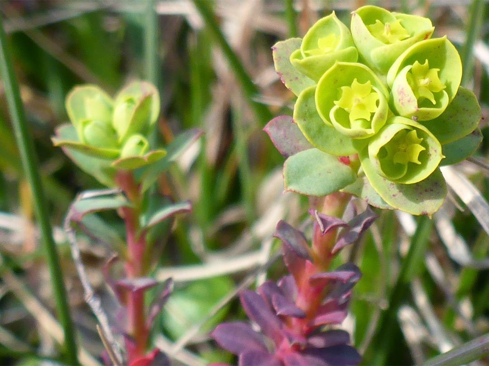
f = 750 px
the cup-shaped bract at pixel column 425, row 79 grip opening: 1.2cm.
